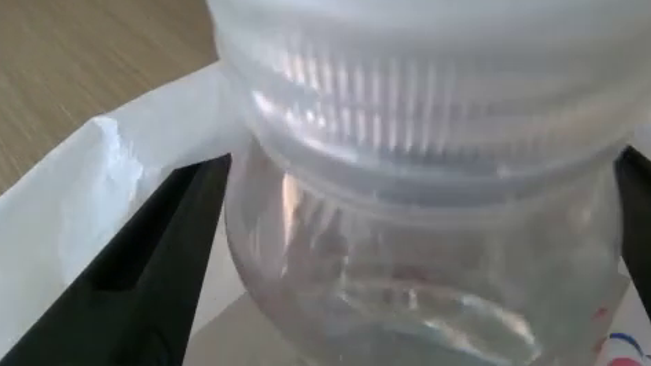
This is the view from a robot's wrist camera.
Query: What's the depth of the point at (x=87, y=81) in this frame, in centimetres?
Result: 32.8 centimetres
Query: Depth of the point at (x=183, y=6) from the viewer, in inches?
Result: 14.7 inches
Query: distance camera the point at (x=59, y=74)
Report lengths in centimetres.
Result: 33.7 centimetres
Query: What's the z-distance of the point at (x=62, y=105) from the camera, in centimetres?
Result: 31.6 centimetres
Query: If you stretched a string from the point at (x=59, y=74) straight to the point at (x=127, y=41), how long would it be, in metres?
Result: 0.052 metres
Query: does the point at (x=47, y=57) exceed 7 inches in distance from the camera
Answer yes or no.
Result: yes
